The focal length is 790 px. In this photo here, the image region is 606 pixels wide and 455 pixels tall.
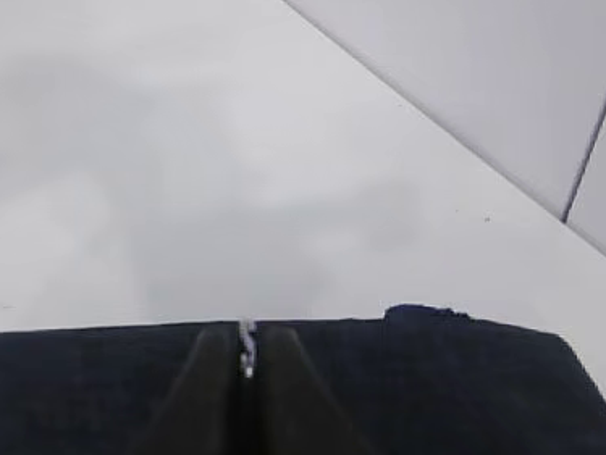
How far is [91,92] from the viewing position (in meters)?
0.579

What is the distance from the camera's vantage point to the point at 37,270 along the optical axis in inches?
17.75

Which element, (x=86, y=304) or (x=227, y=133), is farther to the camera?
(x=227, y=133)

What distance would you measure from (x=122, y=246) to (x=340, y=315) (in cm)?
13.7

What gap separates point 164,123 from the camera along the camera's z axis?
1.820ft

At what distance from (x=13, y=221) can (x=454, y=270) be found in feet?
0.874

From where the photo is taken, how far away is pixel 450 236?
479 mm

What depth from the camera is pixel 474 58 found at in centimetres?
50.5

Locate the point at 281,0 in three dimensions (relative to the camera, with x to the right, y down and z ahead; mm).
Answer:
(-18, -195, 680)

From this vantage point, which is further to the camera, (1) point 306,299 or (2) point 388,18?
(2) point 388,18

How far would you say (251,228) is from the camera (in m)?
0.480

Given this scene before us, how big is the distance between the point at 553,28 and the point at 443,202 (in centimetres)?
12.0

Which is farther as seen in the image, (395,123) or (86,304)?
(395,123)

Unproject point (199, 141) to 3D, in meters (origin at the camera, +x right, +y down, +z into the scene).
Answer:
(-0.071, -0.060, 0.541)

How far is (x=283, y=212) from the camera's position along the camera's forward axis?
49.2 centimetres

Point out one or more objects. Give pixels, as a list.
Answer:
- bag (461, 409)

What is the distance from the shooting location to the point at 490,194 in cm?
50.7

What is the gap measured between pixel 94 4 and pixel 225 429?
646 millimetres
